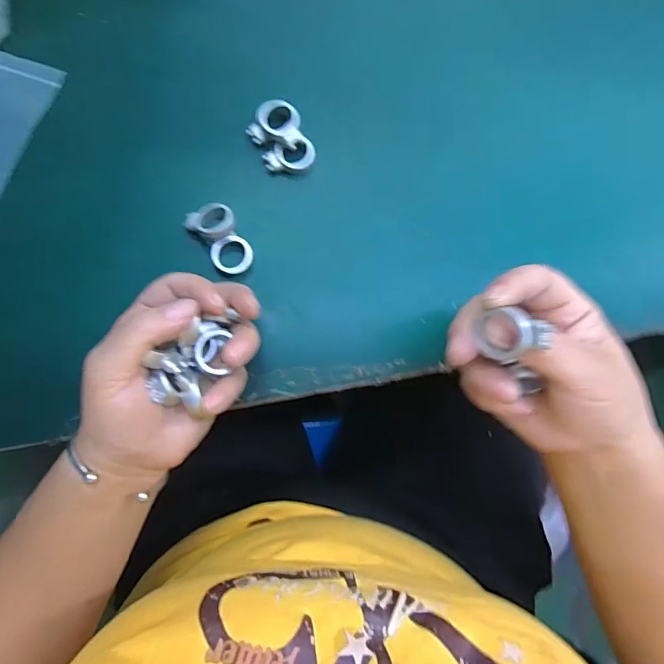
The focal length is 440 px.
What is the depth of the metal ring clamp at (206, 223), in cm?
29.5
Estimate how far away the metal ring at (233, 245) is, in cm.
29.4
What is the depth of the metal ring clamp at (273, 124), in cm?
30.6
